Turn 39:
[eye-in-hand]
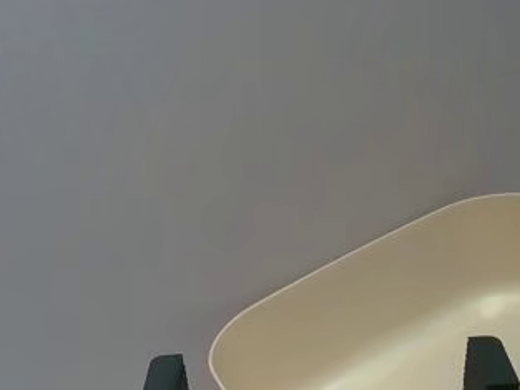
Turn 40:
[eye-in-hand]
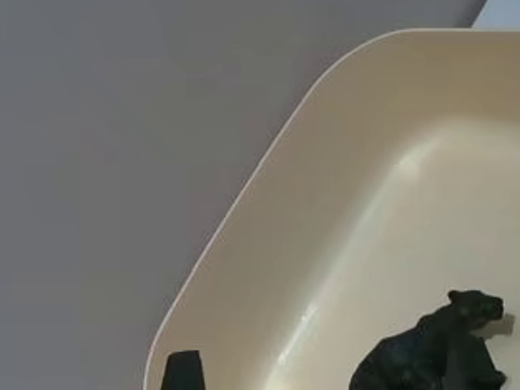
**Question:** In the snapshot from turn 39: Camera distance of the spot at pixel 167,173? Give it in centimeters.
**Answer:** Roughly 36.6 cm.

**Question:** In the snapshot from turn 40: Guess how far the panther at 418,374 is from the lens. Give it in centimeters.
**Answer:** I'd estimate 30.1 cm.

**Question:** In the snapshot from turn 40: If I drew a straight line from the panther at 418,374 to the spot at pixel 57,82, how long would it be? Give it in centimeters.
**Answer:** About 20.8 cm, straight-line.

